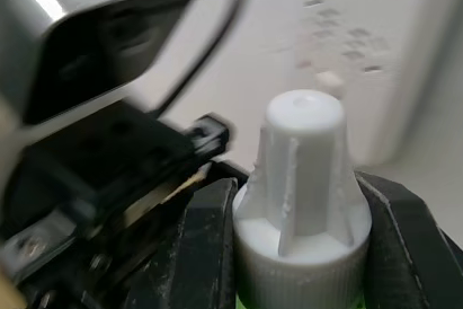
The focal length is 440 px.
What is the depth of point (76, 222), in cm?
10.8
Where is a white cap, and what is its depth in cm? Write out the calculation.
Position in the image: (303, 219)
Opposite edges: (234, 214), (367, 207)
Apparent span = √((367 - 234)² + (214 - 207)²) = 133 px
Physical span ≈ 2.4 cm
Distance from the camera = focal length × physical span / apparent span = 440 × 2.4 / 133 = 7.9 cm
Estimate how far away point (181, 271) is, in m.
0.07
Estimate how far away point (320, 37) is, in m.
0.25
